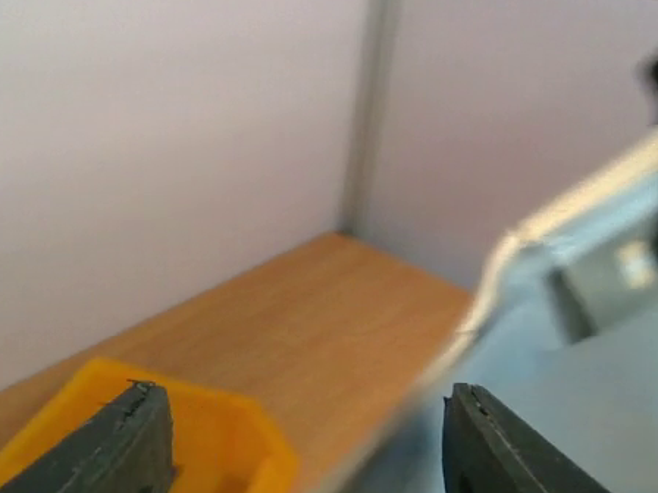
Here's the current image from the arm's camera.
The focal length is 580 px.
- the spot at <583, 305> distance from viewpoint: 0.147 meters
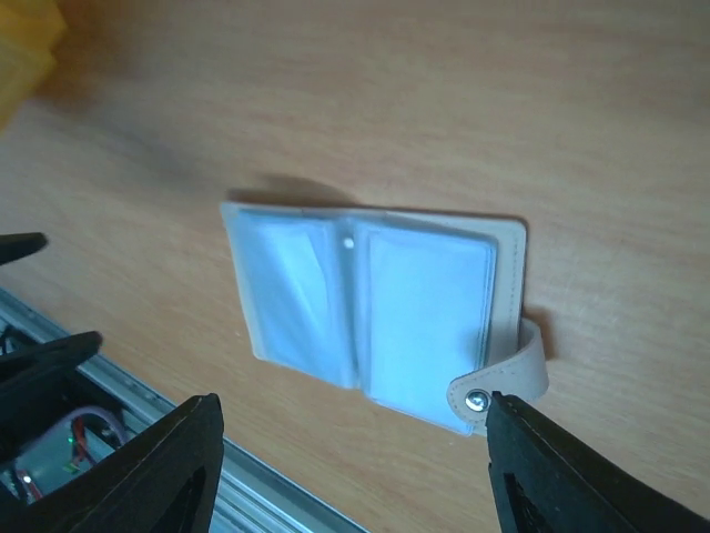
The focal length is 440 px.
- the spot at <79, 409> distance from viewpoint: 0.448 meters
